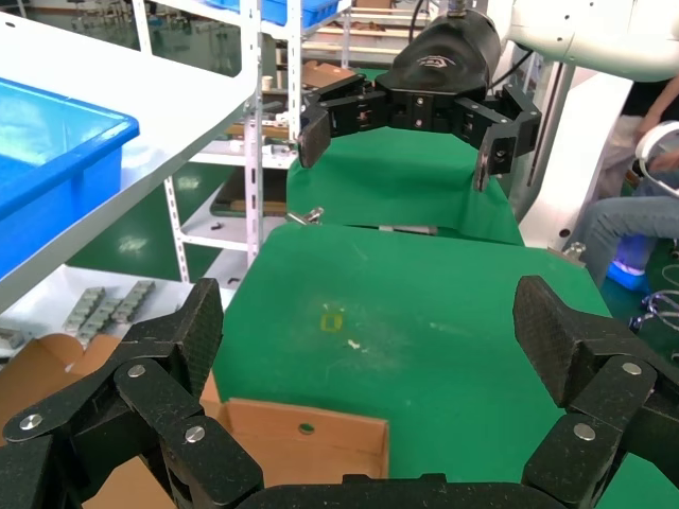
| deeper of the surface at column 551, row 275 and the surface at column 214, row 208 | the surface at column 214, row 208 |
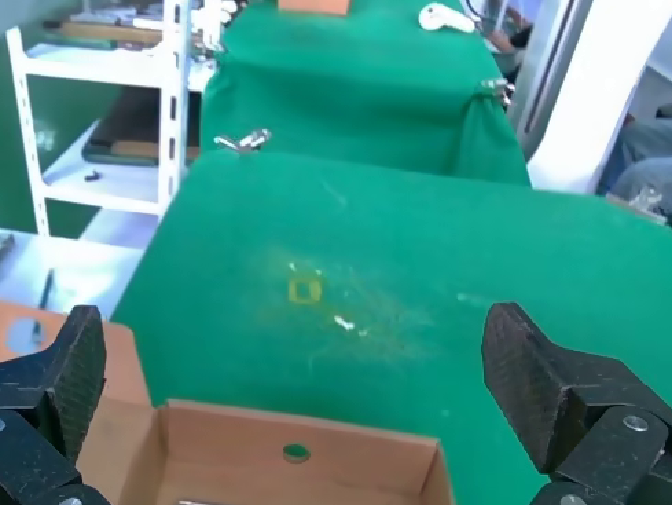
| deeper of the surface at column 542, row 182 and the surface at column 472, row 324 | the surface at column 542, row 182 |
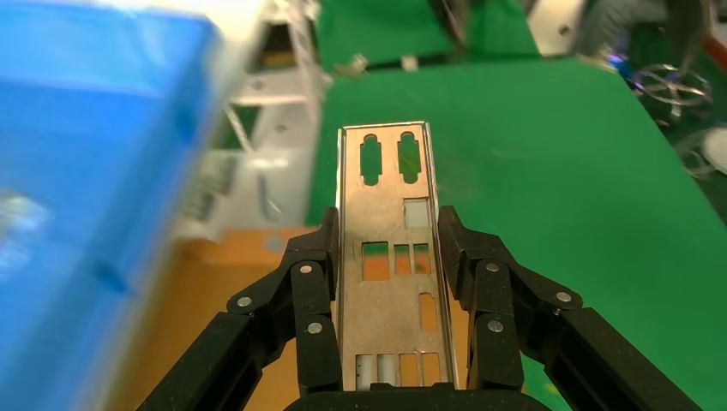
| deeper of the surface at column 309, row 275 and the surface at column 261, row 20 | the surface at column 261, row 20 |
